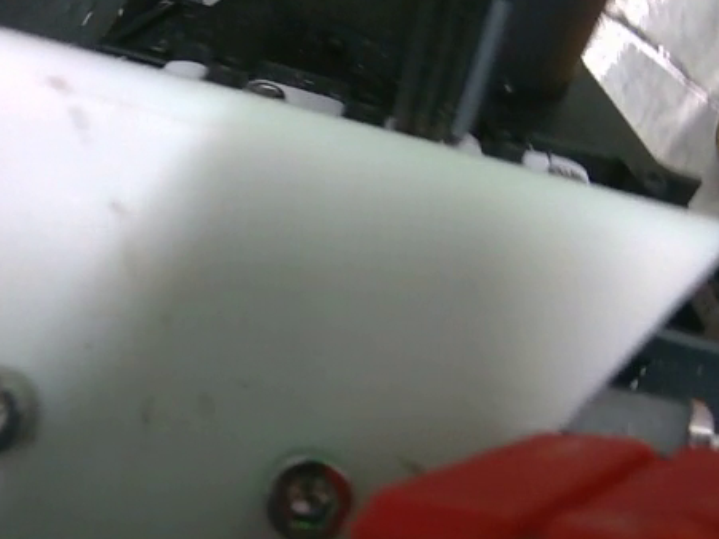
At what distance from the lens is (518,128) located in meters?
0.10

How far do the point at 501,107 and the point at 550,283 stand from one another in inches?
2.54

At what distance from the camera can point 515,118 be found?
0.10m

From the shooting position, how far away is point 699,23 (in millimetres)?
208

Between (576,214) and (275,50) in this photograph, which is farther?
(275,50)

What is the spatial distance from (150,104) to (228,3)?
7.6cm

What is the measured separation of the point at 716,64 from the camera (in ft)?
0.69

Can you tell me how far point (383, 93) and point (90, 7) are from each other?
15.7cm

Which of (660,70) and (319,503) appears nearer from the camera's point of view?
(319,503)

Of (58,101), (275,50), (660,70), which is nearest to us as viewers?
(58,101)

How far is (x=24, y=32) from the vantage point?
20.1 cm

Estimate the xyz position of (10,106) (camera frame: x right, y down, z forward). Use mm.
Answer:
(-22, -10, 38)

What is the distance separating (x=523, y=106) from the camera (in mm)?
103

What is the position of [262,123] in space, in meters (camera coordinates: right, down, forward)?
(-0.006, -0.009, 0.040)

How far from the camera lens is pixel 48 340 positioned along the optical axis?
3.8 centimetres

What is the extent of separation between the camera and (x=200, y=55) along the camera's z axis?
0.280 feet

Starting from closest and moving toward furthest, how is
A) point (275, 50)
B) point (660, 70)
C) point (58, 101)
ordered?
point (58, 101) < point (275, 50) < point (660, 70)

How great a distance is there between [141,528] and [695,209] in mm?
219

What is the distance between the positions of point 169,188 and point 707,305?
0.09 m

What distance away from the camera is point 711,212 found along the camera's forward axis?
215 mm

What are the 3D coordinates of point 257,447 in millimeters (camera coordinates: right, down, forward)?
(-7, 11, 40)

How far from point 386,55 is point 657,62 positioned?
151 millimetres

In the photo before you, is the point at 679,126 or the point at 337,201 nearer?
the point at 337,201
